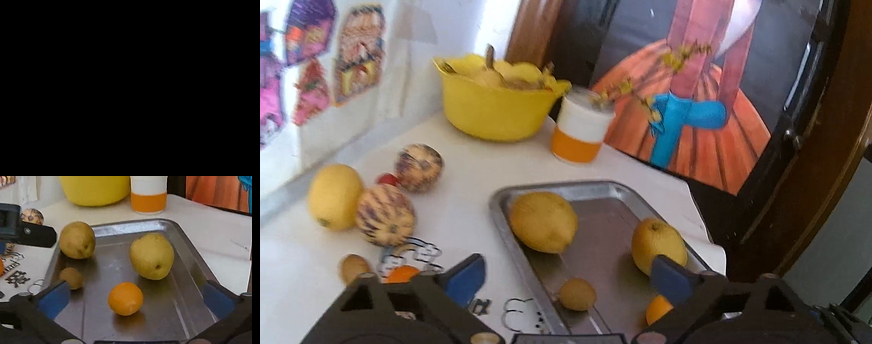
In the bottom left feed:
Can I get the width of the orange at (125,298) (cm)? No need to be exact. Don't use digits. four centimetres
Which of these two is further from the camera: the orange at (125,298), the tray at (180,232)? the tray
